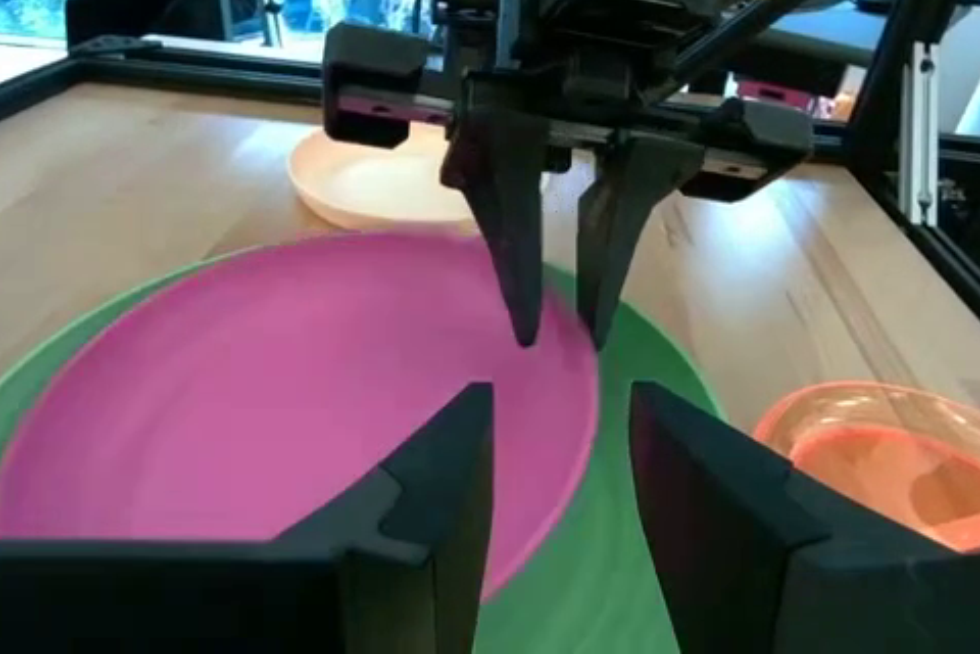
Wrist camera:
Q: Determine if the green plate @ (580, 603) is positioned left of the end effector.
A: Nope
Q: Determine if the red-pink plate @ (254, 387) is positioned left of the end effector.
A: Yep
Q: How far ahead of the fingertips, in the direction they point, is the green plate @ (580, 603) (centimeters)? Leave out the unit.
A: 7.3
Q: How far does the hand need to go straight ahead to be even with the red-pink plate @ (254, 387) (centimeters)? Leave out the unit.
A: 14.4
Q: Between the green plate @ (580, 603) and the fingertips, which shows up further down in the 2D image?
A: The green plate @ (580, 603)
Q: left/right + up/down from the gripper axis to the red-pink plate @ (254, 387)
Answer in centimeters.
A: left: 11.1, down: 7.3
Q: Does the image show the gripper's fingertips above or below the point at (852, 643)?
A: Above
